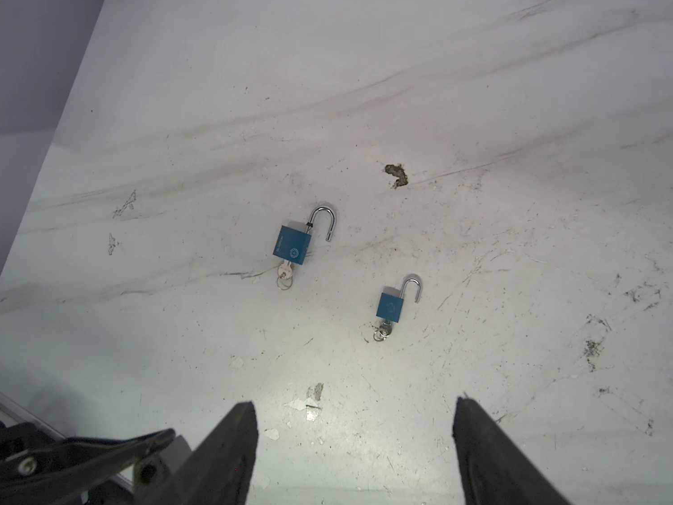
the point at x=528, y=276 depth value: 29.9 cm
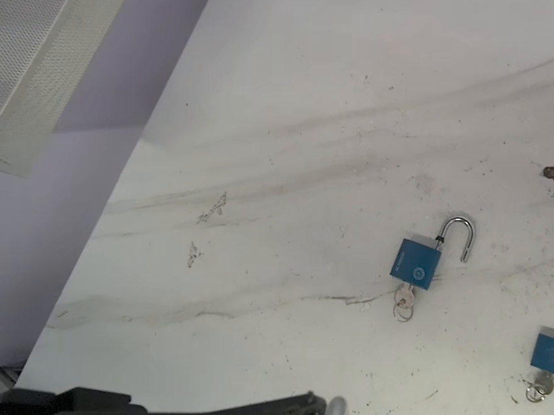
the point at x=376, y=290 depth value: 38.3 cm
